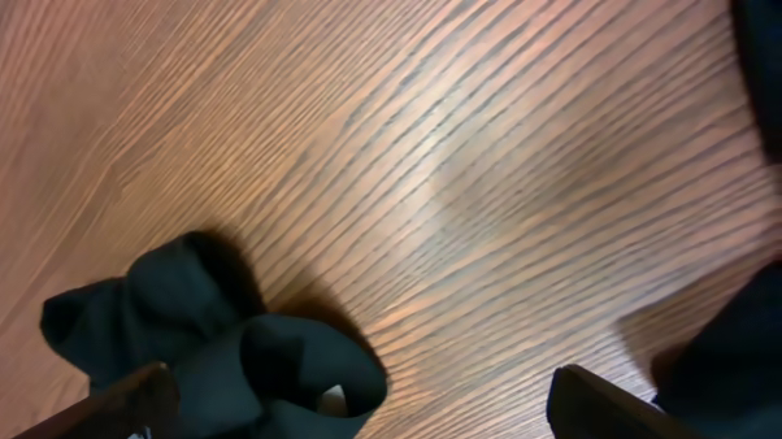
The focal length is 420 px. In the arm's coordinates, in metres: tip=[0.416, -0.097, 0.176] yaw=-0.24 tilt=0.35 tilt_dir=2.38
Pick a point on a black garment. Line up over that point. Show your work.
Black garment: at (255, 361)
Where the gripper would land: (453, 218)
Error right in the image ≈ -0.131 m
Error up in the image ≈ -0.111 m
Image right, in the arm's axes = (cos(yaw), sin(yaw)) = (cos(-0.24), sin(-0.24)) = (0.971, -0.238)
Image up, in the arm's axes = (-sin(yaw), cos(yaw)) = (0.238, 0.971)
Move = error right × image right + error up × image up = -0.131 × (0.971, -0.238) + (-0.111) × (0.238, 0.971) = (-0.154, -0.077) m
New position = tip + move = (0.416, -0.097) + (-0.154, -0.077) = (0.262, -0.174) m
Distance to move = √((-0.154)² + (-0.077)²) = 0.172 m
Lined up to begin with (within 0.02 m)? 0.172 ≥ 0.02, so no
